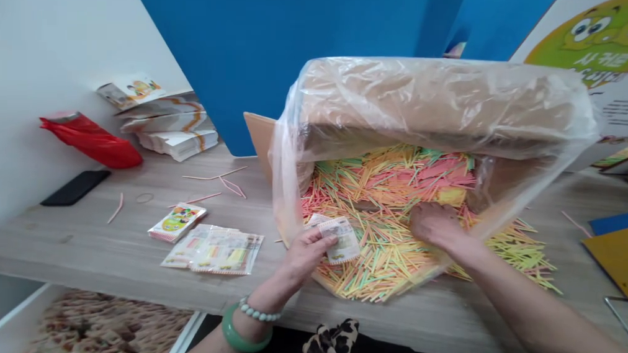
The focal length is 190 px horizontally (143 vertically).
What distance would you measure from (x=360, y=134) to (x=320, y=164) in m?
0.208

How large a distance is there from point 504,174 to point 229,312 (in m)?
0.534

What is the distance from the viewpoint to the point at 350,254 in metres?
0.317

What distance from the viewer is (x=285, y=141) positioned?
31.8 centimetres

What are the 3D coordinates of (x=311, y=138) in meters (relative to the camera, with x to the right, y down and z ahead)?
(-0.003, -0.076, 0.303)

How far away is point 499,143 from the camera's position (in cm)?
26.5

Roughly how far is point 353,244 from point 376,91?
1.026 ft

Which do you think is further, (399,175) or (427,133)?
(399,175)

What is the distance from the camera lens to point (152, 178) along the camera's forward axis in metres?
0.611

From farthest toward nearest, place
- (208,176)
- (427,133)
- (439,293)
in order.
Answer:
(208,176)
(439,293)
(427,133)

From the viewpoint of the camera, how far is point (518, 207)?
309mm

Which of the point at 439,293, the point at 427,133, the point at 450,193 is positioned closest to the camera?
the point at 427,133

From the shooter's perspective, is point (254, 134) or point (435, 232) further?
point (254, 134)

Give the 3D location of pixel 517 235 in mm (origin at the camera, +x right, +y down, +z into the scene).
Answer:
(469, 179, 403)

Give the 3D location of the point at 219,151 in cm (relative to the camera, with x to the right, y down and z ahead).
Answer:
(-33.5, -11.7, 73.0)

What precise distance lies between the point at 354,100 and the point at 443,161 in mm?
328

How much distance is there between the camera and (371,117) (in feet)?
0.924

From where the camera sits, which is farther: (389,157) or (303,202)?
(389,157)

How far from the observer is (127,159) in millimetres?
631

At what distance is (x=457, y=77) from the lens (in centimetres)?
24.7

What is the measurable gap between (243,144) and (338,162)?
28.2cm

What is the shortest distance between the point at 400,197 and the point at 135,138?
2.971ft

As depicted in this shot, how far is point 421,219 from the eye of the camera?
0.357 m
